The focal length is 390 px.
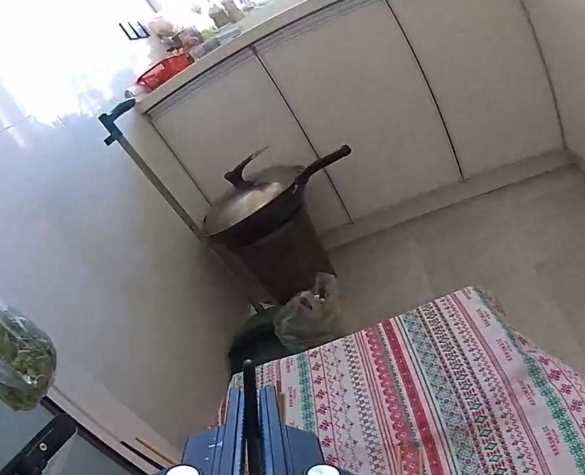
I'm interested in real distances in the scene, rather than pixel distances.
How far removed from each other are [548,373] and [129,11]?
1.780 metres

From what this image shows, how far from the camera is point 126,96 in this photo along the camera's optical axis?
1.099 metres

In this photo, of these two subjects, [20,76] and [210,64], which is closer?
[20,76]

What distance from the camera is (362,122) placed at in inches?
43.97

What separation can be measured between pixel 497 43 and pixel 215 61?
32.64 inches

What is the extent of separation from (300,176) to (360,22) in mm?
498

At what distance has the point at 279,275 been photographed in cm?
110.3

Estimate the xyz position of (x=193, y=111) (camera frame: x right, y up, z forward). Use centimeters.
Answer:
(-29.3, 40.1, 113.4)

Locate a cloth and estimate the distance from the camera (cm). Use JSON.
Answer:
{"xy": [479, 413], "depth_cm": 38.1}

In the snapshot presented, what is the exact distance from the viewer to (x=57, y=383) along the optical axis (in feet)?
1.439

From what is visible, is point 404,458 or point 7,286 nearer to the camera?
point 404,458

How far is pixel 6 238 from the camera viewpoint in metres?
0.549

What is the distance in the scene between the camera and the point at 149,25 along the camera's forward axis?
1.412 metres

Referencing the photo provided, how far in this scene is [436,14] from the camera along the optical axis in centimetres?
91.4

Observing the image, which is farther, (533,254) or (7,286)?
(533,254)

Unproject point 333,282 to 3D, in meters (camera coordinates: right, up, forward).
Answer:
(0.115, -0.125, 1.079)

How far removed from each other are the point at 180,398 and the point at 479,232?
95.2 centimetres

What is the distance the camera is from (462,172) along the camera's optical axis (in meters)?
1.161
